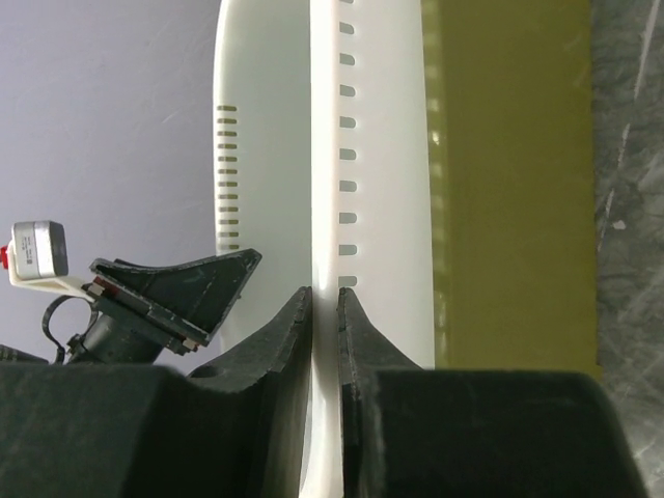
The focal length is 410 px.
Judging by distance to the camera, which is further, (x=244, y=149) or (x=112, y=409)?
(x=244, y=149)

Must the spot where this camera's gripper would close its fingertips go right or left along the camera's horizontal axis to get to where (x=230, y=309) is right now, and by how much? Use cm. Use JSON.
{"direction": "left", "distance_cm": 8.5}

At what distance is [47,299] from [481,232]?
0.595 meters

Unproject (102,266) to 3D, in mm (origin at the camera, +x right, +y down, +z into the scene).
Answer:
(-169, 14, 287)

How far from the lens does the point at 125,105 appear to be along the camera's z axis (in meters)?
0.559

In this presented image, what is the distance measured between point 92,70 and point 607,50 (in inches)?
22.75

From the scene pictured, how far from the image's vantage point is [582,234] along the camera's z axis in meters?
0.265

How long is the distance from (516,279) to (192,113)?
53.5 centimetres

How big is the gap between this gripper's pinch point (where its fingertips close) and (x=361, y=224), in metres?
0.032

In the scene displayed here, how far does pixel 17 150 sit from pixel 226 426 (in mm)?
625

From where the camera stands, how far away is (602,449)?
29 millimetres

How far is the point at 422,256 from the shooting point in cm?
18.9

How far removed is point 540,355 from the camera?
0.838 feet

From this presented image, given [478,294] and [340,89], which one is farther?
[478,294]

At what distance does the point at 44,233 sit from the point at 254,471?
0.308 m

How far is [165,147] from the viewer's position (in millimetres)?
597

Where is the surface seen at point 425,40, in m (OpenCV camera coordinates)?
(0.039, -0.093, 0.183)

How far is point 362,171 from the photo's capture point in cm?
15.9

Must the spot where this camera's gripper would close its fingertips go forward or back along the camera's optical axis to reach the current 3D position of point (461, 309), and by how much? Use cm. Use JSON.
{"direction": "forward", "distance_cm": 6.5}

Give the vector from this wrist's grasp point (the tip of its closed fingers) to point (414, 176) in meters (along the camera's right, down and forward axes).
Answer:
(0.039, -0.050, 0.033)

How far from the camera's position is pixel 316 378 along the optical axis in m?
0.140

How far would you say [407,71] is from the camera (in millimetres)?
174

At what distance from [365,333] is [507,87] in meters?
0.191

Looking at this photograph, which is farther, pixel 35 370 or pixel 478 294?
pixel 478 294

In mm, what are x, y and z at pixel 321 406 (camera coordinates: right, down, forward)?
(-7, 56, 142)

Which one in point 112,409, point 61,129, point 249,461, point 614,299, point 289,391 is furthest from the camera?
point 61,129

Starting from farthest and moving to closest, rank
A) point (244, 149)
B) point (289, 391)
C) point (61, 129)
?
point (61, 129) → point (244, 149) → point (289, 391)
